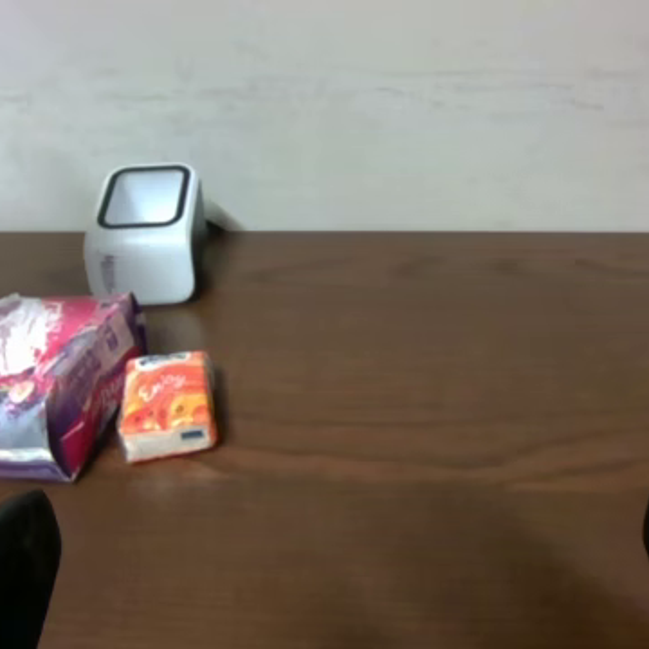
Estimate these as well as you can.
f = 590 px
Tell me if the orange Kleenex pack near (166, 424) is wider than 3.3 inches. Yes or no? No.
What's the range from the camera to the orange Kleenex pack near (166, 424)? 32.4 centimetres.
